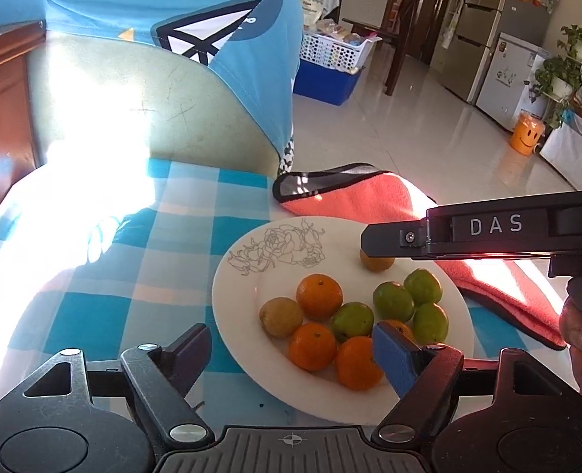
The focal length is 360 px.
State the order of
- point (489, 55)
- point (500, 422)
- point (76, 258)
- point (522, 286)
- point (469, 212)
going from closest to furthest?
point (500, 422)
point (469, 212)
point (76, 258)
point (522, 286)
point (489, 55)

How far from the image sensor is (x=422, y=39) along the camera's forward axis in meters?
3.710

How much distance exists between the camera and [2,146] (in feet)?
0.900

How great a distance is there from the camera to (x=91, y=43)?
297 millimetres

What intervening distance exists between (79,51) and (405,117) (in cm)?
185.7

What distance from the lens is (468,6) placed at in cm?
252.6

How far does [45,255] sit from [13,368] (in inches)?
4.45

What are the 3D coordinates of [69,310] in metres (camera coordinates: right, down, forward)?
(-0.160, 0.053, 0.217)

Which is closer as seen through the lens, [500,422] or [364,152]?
[500,422]

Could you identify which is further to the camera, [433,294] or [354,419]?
[433,294]

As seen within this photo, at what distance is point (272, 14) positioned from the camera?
1.007ft

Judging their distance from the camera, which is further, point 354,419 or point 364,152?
point 364,152

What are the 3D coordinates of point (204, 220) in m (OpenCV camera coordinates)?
(-0.082, -0.016, 0.333)

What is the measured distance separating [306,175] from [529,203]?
32.4 cm

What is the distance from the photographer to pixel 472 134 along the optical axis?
1986mm

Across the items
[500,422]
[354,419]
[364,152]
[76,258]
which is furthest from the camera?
[364,152]

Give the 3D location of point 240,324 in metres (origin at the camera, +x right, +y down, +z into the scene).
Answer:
(-0.033, 0.057, 0.227)

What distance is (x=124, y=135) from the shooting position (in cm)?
37.0

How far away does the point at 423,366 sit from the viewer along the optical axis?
100 millimetres

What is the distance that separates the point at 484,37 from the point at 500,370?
3.264 meters

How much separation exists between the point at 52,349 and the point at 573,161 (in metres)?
2.571

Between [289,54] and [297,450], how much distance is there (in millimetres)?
368

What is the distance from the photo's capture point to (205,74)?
0.338 meters
